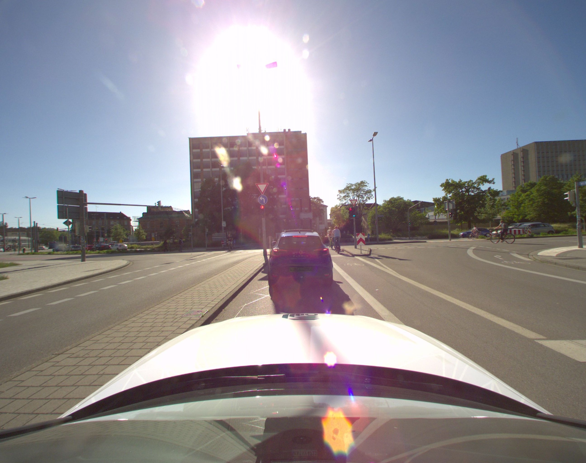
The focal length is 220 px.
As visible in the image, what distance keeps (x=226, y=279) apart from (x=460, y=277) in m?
7.20

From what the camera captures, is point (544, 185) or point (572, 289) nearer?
point (572, 289)

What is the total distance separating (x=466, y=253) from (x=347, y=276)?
373 inches

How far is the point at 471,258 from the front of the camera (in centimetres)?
1070

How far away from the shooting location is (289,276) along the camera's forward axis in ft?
18.9

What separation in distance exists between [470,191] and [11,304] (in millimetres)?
61568

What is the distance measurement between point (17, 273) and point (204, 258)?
1025 cm

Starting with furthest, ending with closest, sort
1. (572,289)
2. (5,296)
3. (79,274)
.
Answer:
1. (79,274)
2. (5,296)
3. (572,289)

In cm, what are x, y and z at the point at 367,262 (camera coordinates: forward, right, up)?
(1044, 335, -151)

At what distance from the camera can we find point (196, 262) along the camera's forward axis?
13.1 m

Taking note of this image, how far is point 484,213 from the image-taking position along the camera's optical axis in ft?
137

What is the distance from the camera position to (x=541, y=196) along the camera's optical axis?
46.4 m

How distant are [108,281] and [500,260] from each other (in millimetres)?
16628

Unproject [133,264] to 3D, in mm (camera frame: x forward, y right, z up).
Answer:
(14811, -11071, -2264)

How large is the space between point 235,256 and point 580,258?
683 inches

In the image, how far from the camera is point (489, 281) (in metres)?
6.33

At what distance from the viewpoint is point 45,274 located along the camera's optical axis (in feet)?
37.5

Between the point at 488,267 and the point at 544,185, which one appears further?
the point at 544,185

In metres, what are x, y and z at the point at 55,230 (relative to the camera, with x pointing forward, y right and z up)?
(56.51, -62.29, -0.09)

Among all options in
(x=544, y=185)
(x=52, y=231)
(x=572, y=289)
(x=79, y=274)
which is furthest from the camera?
(x=52, y=231)

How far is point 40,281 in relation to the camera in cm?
878

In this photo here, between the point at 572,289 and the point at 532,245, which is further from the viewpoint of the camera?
the point at 532,245

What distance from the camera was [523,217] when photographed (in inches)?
2124
